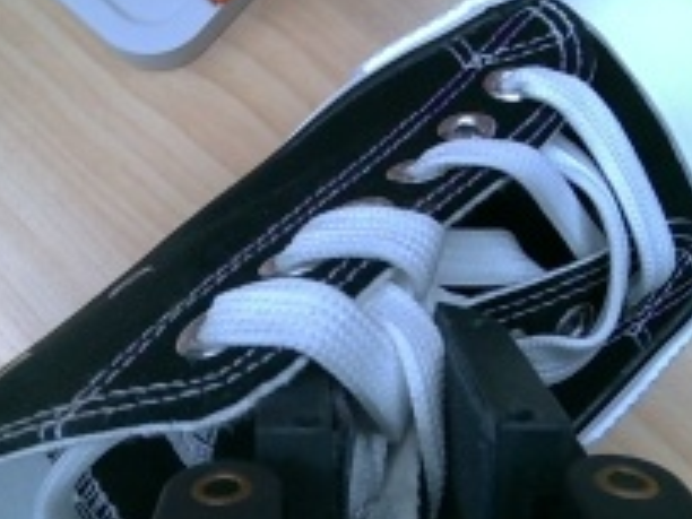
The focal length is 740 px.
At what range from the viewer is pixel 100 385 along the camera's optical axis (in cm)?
9.0

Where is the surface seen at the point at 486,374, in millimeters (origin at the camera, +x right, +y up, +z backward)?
(16, -13, -86)

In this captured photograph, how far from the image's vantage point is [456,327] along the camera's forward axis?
10.3 cm

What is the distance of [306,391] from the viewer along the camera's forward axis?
0.288 feet

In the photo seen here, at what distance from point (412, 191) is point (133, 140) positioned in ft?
0.478

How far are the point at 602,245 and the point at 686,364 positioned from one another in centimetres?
12.1

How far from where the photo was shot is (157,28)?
0.230 meters

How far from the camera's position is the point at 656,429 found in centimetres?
23.4

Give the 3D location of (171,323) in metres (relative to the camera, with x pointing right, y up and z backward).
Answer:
(-0.023, -0.009, -0.097)

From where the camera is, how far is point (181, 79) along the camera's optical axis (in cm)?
24.0

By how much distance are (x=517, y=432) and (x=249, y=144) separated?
180 mm

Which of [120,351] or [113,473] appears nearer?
[120,351]

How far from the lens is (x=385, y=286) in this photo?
0.107m

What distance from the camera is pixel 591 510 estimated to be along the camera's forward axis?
65 millimetres

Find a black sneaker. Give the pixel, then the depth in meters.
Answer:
[310,327], 0.092 meters

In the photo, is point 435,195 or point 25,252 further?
point 25,252

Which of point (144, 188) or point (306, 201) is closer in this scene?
point (306, 201)

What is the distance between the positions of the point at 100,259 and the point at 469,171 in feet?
0.489
